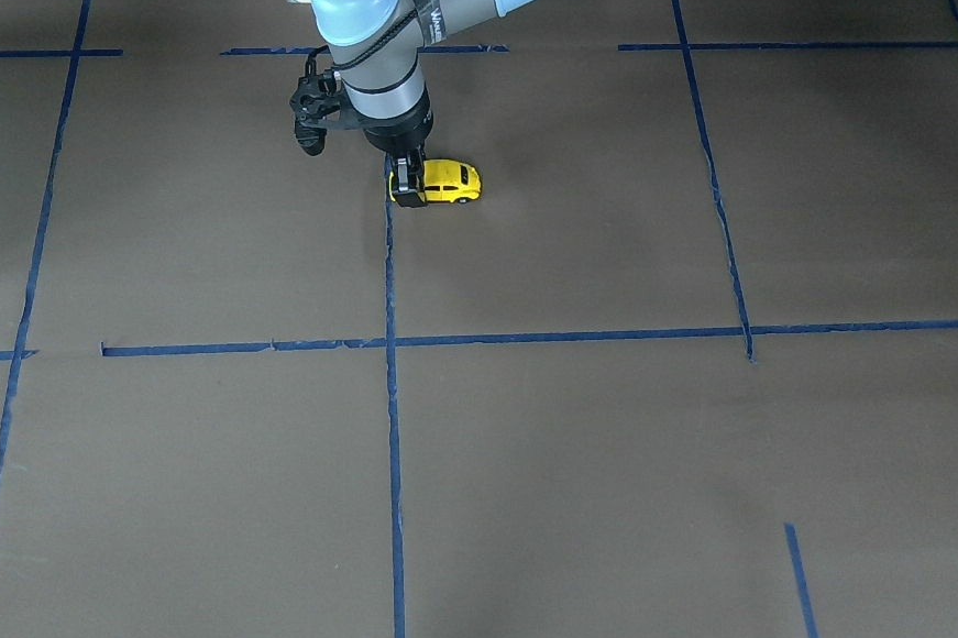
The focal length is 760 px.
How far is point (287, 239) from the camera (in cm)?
88.0
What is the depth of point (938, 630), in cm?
74.1
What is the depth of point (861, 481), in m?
0.792
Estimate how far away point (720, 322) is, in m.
0.859
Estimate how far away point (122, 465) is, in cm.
77.1
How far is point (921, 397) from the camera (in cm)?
83.2
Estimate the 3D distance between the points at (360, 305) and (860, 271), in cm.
58.6
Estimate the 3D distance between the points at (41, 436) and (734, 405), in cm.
72.8
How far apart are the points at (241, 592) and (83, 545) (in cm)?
16.3
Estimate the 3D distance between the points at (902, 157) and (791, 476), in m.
0.452
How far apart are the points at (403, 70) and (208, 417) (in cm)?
40.9
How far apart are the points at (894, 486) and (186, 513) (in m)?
0.727
